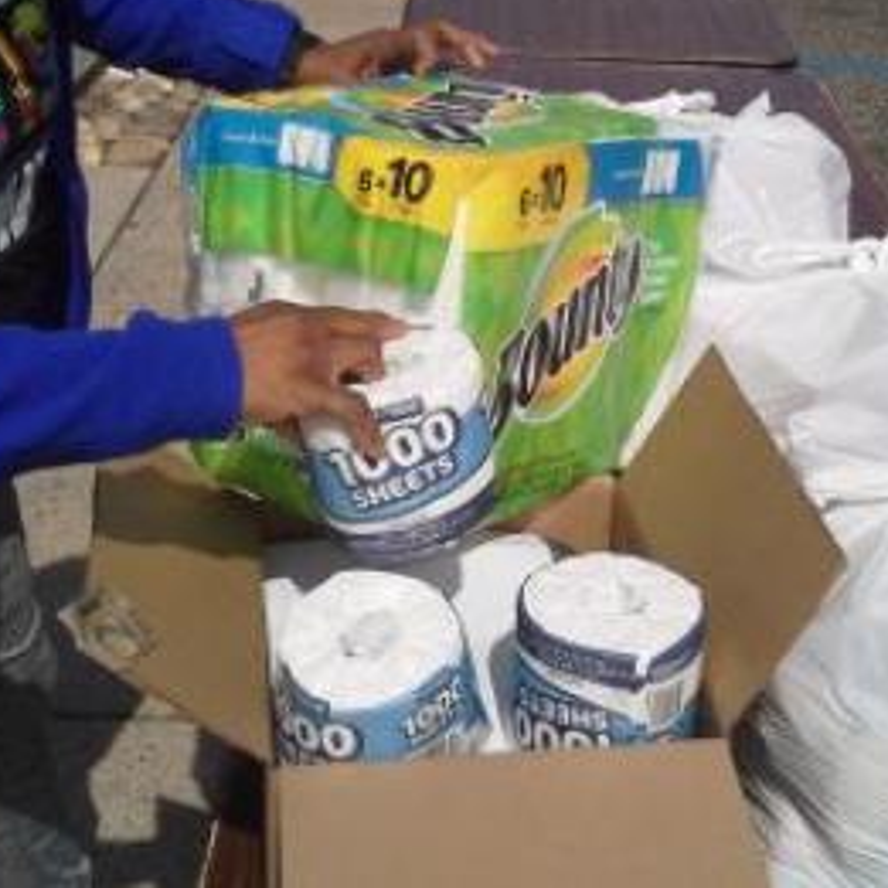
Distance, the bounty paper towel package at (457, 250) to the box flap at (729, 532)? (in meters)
~0.25 m
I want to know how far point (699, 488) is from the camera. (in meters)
~1.60 m
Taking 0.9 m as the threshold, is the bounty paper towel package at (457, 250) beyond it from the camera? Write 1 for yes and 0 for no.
1
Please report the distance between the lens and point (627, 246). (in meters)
~1.65 m
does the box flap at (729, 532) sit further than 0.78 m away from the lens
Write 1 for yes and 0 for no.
1
